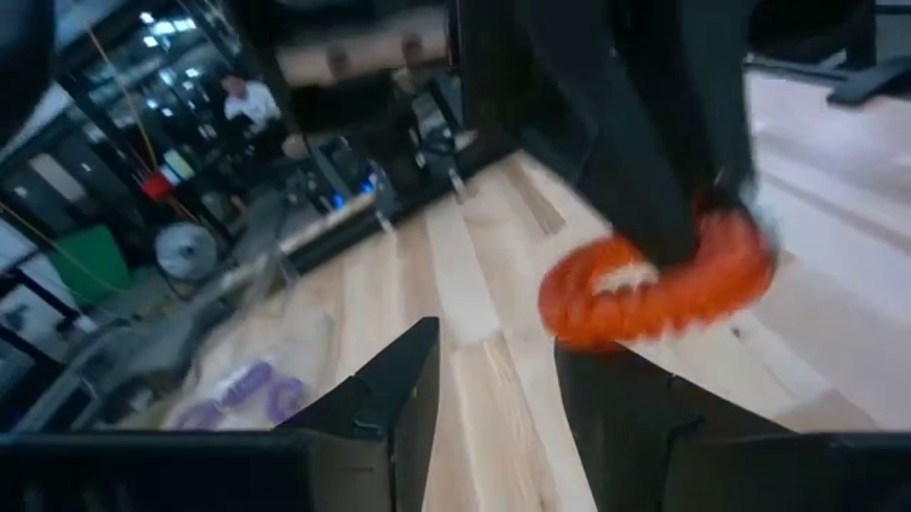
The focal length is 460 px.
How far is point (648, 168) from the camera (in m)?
0.099
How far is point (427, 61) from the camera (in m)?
0.123
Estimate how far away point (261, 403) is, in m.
0.432
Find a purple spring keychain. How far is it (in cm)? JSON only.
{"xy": [289, 390], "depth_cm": 41.3}
